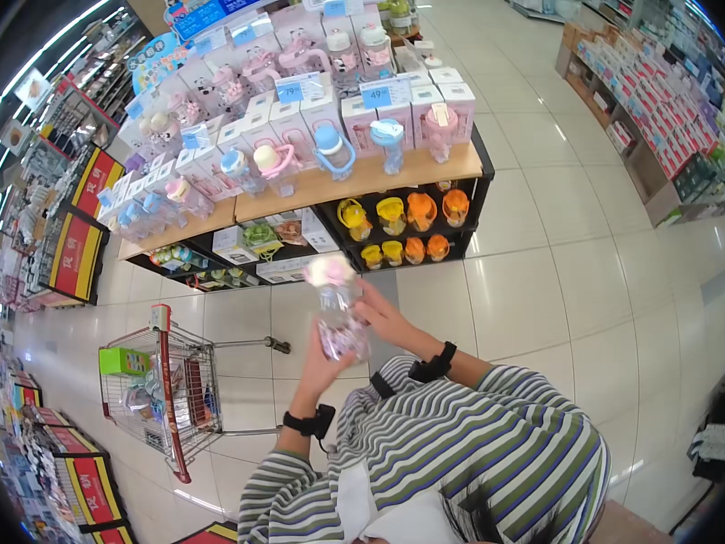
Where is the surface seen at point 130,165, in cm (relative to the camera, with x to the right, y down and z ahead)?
(-128.3, -57.6, 104.5)

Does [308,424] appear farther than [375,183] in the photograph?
No

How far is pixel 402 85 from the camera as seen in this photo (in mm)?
630

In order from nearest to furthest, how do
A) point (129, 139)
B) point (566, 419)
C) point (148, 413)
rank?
1. point (566, 419)
2. point (129, 139)
3. point (148, 413)

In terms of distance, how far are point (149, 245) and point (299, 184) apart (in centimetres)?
82.1

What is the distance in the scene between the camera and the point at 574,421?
0.181 metres

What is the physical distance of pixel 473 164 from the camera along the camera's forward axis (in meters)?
0.799

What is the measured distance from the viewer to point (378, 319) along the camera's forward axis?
45.9 cm

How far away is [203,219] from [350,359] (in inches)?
33.75

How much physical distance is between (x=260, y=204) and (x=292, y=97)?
1.253 ft

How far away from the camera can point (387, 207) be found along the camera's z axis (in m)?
1.049

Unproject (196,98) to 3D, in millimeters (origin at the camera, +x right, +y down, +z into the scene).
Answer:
(-635, -658, 766)

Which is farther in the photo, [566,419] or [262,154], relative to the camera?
[262,154]

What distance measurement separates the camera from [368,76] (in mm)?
812

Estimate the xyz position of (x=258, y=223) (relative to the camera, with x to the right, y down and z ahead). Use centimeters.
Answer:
(-47.4, -22.0, 119.2)

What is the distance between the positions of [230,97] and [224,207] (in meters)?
0.411

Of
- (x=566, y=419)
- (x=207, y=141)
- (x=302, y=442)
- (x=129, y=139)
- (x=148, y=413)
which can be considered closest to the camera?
(x=566, y=419)

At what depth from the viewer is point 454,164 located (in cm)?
82.3

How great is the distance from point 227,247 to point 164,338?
0.579 m

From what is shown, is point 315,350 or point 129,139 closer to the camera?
point 315,350

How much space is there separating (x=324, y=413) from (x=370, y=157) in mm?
738

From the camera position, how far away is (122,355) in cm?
90.7

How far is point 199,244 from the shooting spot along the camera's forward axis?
106.1 cm
